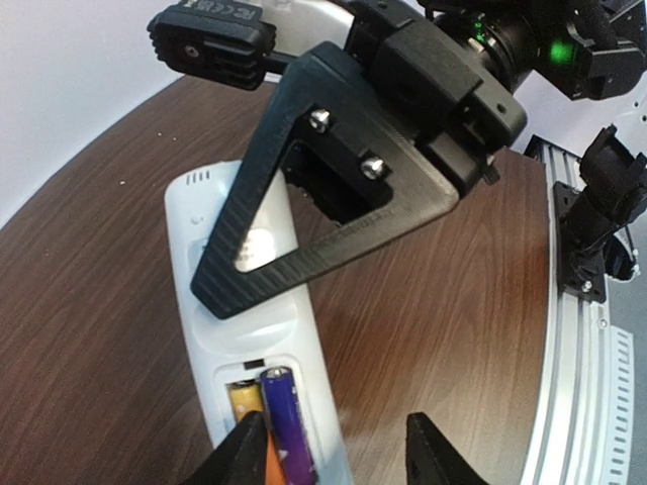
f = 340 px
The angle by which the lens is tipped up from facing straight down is 38°.
